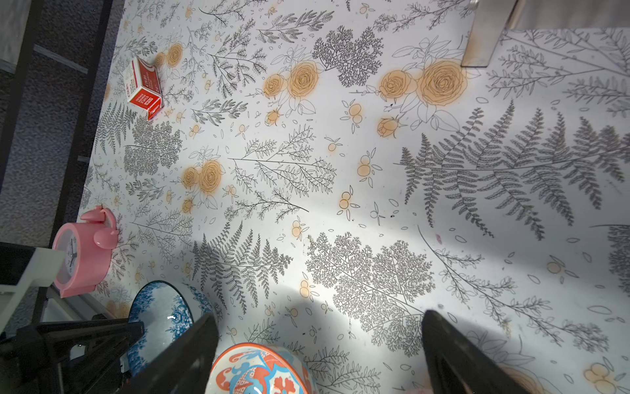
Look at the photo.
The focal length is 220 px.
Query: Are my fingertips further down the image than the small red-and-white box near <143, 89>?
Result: yes
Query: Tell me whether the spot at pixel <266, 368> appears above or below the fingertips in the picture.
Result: below
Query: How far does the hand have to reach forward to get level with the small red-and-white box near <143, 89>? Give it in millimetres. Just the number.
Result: 315
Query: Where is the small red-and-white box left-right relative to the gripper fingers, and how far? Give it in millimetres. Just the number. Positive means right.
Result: -277
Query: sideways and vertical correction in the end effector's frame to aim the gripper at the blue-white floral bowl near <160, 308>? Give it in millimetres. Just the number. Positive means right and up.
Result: [-197, -148]
